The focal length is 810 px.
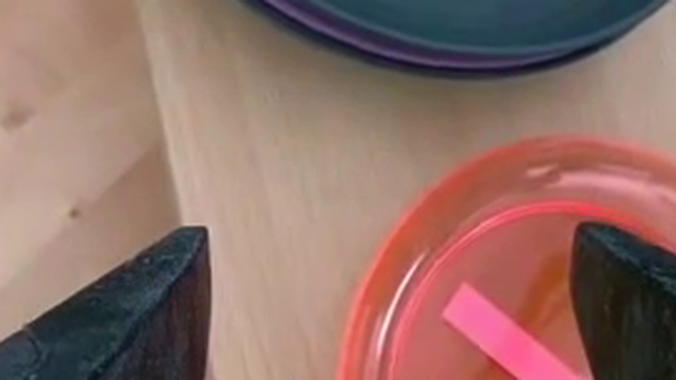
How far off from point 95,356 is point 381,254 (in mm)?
162

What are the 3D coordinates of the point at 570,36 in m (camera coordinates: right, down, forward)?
(0.067, -0.044, 0.229)

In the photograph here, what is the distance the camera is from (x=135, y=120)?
37.3 centimetres

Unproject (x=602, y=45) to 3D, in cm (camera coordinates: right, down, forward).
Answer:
(7.7, -4.2, 23.2)

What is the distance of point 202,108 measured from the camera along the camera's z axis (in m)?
0.231

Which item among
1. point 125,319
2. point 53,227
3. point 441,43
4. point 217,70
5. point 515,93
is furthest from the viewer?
point 53,227

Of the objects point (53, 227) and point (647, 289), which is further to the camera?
point (53, 227)

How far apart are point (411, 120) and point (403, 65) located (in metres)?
0.030

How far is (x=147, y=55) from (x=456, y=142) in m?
0.097

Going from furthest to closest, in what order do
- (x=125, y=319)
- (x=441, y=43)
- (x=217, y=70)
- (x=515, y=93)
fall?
(x=515, y=93)
(x=217, y=70)
(x=441, y=43)
(x=125, y=319)

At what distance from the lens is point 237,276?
225 millimetres

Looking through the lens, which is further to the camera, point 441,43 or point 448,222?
point 448,222

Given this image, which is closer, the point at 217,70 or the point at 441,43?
the point at 441,43

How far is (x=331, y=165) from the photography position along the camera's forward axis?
238 mm

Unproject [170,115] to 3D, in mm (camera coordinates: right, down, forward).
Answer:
(-48, -22, 229)

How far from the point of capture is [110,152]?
367mm

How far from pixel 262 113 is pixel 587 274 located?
0.484ft

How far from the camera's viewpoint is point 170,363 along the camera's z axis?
3.36 inches

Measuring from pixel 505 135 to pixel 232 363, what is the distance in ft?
0.361

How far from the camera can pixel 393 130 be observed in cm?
24.6

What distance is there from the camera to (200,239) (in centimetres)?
10.1

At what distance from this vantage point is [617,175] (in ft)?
0.840

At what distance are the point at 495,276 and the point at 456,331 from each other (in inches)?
0.83
